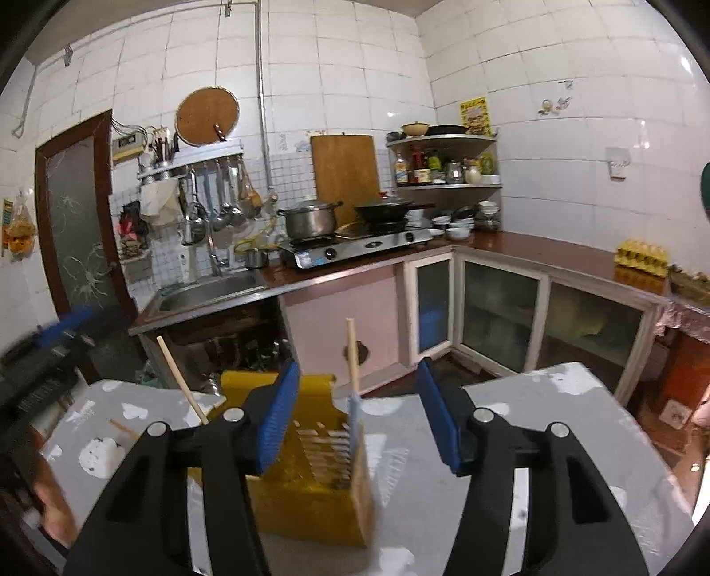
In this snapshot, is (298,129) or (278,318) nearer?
(278,318)

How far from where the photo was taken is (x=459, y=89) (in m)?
1.502

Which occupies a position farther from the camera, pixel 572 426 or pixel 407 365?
pixel 407 365

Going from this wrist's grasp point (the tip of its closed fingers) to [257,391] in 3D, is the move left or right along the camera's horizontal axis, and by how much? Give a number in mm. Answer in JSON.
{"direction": "left", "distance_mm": 37}

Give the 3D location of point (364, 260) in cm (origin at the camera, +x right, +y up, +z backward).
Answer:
(3.6, 13.2, -118.6)

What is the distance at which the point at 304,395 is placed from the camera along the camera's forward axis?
207 mm

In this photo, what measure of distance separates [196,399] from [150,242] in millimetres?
1207

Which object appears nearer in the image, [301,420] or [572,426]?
[301,420]

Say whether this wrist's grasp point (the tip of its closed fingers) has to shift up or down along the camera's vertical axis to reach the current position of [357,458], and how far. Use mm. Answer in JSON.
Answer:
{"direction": "down", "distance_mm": 82}

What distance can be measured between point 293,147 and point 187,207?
0.688 metres

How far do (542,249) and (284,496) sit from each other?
1411 millimetres

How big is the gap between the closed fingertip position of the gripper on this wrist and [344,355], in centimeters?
117.7

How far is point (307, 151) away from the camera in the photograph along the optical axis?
56.76 inches

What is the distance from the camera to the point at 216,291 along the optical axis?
1.039 m

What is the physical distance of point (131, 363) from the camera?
1.225m

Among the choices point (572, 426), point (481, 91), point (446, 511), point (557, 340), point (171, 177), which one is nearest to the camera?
point (446, 511)

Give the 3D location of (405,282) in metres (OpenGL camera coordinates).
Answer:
(0.234, 0.039, -1.278)

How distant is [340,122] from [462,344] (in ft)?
5.090

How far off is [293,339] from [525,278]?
1.023 m

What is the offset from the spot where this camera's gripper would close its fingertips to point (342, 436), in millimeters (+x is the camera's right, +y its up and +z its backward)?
(-13, -92, -88)

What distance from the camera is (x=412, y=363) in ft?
4.705

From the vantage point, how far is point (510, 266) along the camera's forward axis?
1064mm

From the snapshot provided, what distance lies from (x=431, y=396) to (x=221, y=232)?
57.11 inches

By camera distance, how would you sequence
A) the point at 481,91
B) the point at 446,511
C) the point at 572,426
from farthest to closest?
the point at 481,91, the point at 572,426, the point at 446,511

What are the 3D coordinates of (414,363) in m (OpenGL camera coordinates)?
(0.322, -0.397, -1.440)

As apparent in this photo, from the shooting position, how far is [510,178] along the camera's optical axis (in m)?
1.448

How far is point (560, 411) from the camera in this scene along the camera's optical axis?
0.282 meters
